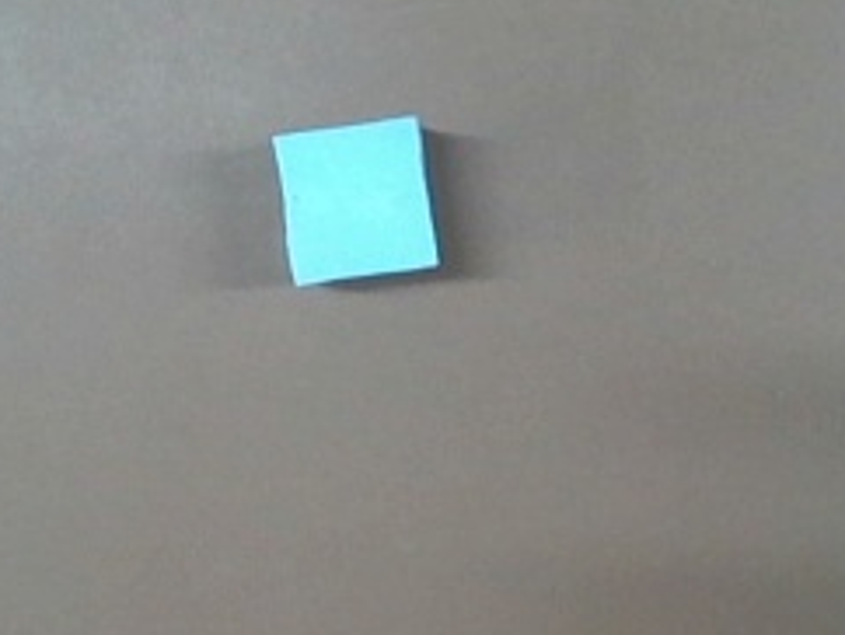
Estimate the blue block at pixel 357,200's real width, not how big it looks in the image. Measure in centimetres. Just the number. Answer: 5.7
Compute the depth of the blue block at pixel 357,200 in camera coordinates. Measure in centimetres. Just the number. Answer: 53.9
